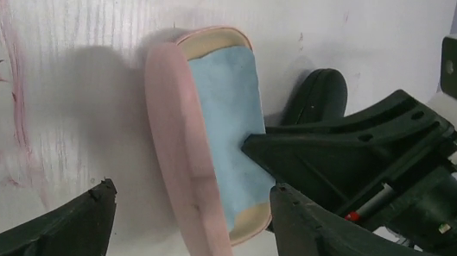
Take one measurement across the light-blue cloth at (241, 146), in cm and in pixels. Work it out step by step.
Actual size ~ 11.5 cm
Endpoints: (219, 50), (255, 205)
Apparent size = sqrt((255 - 219)**2 + (205 - 50)**2) = 159 px
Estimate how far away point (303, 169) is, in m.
0.23
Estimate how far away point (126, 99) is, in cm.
20.2
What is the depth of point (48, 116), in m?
0.17
